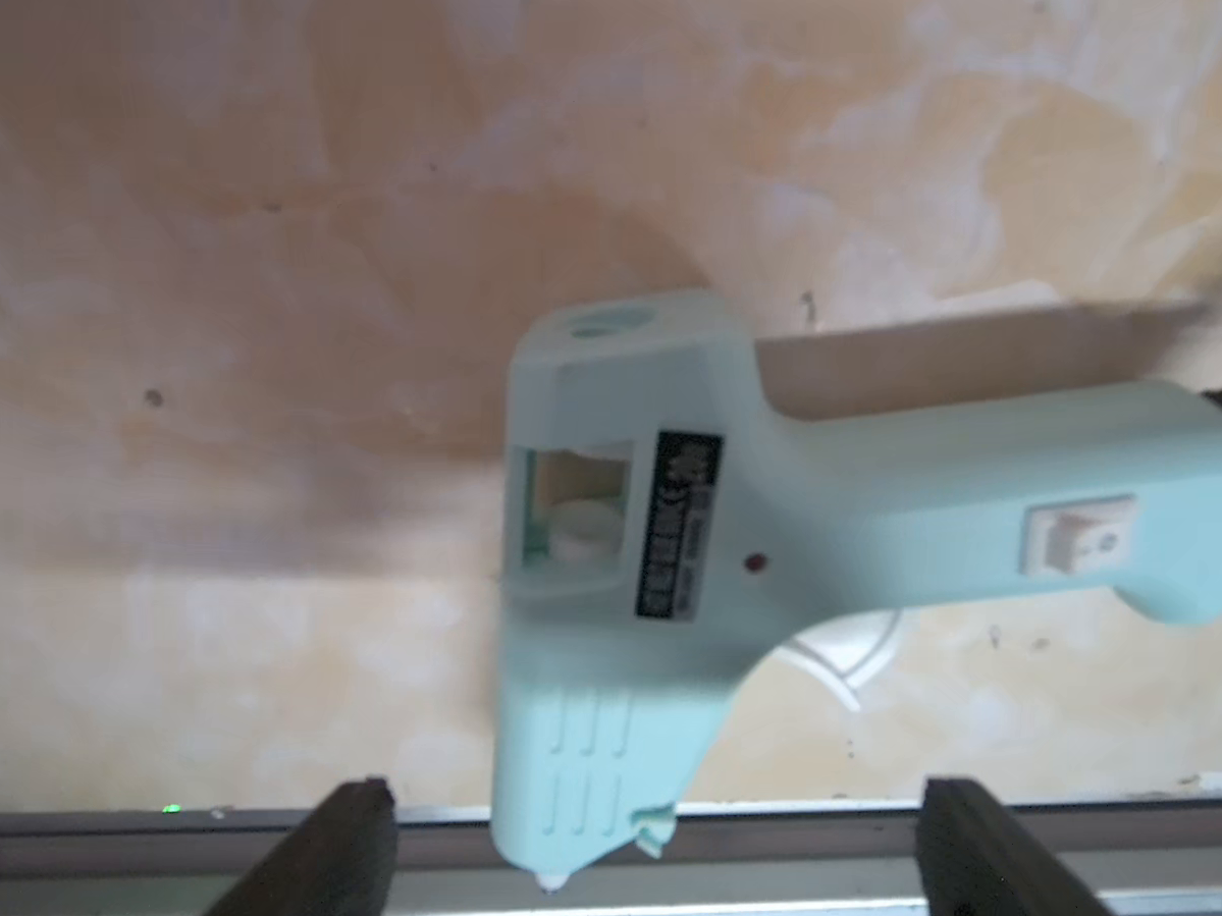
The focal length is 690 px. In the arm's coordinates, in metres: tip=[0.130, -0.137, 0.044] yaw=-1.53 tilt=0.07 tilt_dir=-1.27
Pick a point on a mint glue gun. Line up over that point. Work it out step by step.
Mint glue gun: at (829, 512)
Where the gripper would land: (648, 731)
Gap right in the picture ≈ 0.025 m
Gap up in the picture ≈ 0.037 m
Picture right, in the arm's axes = (cos(yaw), sin(yaw)) = (cos(-1.53), sin(-1.53)) = (0.041, -0.999)
Picture up, in the arm's axes = (-sin(yaw), cos(yaw)) = (0.999, 0.041)
Move = gap right × picture right + gap up × picture up = 0.025 × (0.041, -0.999) + 0.037 × (0.999, 0.041) = (0.038, -0.023) m
Target = tip + move = (0.130, -0.137) + (0.038, -0.023) = (0.168, -0.160) m
Length of the move = √(0.038² + (-0.023)²) = 0.044 m
Lined up already (within 0.02 m)? 0.044 ≥ 0.02, so no
